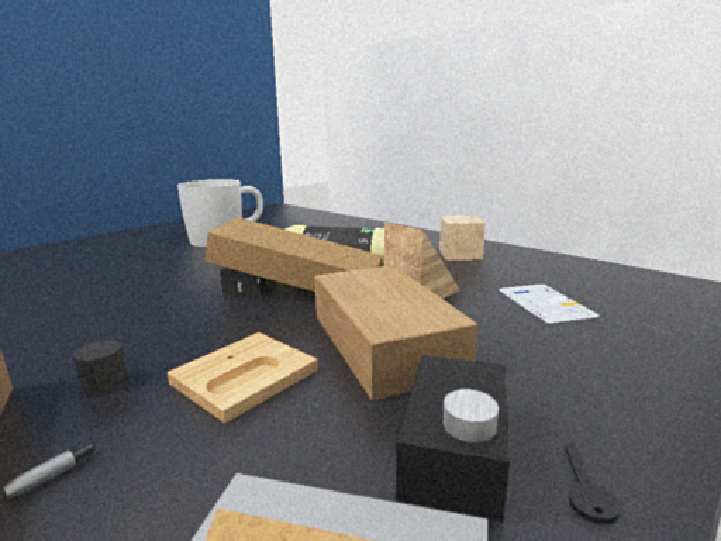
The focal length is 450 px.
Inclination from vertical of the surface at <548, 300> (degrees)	90
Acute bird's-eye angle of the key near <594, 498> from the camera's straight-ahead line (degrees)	10
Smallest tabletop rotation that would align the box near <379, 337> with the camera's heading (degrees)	20
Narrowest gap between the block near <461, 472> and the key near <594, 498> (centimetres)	3.0
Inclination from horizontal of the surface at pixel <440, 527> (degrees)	0
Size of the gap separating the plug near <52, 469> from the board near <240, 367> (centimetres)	6.1
